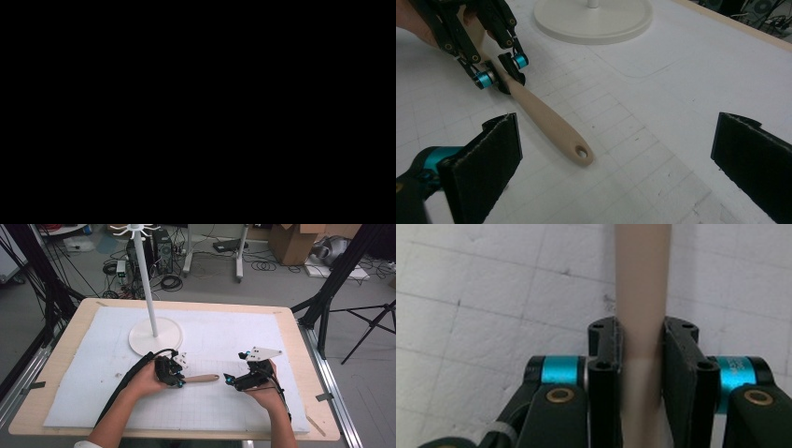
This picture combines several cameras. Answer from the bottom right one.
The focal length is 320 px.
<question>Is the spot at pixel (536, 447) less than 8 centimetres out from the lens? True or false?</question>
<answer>true</answer>
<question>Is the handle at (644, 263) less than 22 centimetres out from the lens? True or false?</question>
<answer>true</answer>
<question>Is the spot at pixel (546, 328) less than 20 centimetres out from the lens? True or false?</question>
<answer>true</answer>
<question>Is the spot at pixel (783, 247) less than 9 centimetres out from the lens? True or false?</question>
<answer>false</answer>
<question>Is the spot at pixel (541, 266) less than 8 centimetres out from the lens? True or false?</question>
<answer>false</answer>
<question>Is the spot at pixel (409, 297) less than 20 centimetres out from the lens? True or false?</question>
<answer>true</answer>
